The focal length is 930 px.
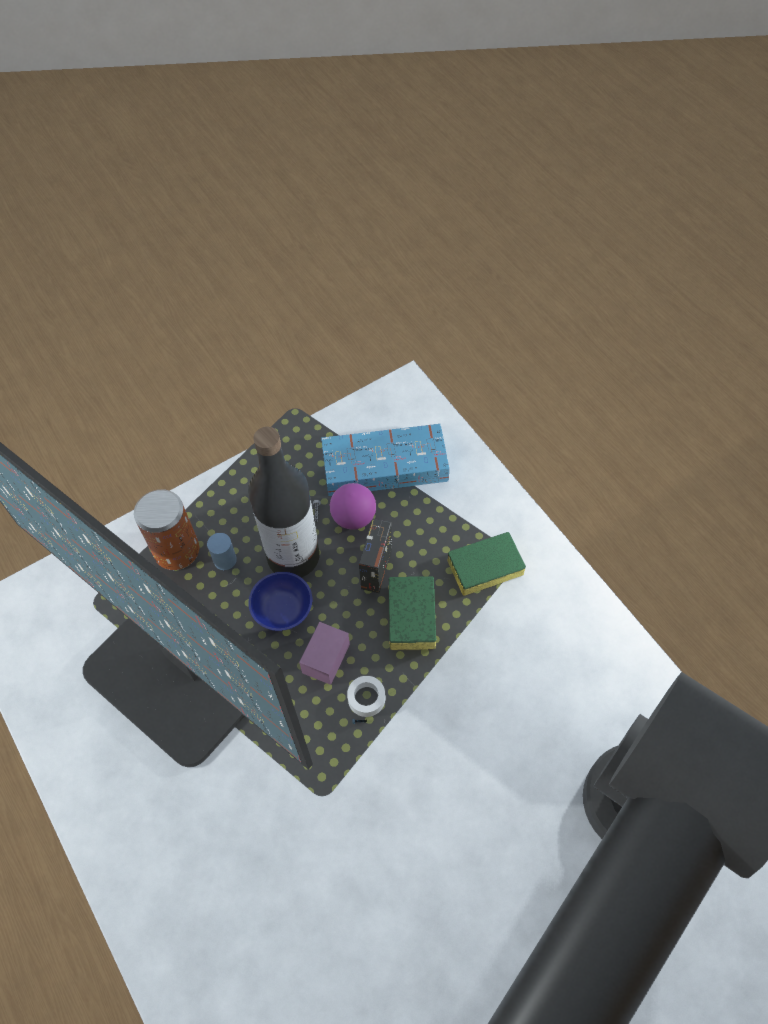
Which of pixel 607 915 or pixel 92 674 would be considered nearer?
pixel 607 915

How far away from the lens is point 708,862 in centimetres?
62.8

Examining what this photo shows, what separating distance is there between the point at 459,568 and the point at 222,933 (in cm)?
54.8

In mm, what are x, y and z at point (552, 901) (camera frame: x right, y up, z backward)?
(200, -462, -1100)

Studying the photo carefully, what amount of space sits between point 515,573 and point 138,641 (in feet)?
1.727

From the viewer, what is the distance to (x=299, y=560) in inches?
50.05

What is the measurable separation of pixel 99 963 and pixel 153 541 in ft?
3.762

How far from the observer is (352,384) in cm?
263.8

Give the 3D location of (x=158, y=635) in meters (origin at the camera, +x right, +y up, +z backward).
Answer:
(-0.260, -0.142, -1.067)

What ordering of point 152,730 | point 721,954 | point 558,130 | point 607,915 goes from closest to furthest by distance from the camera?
point 607,915, point 721,954, point 152,730, point 558,130

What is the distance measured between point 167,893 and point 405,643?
423 millimetres

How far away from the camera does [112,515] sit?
244.0 cm

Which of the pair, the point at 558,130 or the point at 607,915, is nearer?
the point at 607,915

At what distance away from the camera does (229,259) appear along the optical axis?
9.472 ft

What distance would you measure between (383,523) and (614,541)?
1.260 meters

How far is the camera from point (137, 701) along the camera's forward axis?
122.0 centimetres

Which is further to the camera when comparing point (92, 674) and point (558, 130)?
point (558, 130)

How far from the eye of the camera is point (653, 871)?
62.5cm

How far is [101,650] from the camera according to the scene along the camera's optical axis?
1.256 m

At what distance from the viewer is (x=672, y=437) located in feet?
8.298

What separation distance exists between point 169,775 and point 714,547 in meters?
1.642

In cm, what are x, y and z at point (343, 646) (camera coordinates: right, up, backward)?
(-5.4, -17.8, -123.0)

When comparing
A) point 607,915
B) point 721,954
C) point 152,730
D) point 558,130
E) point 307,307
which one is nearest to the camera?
point 607,915
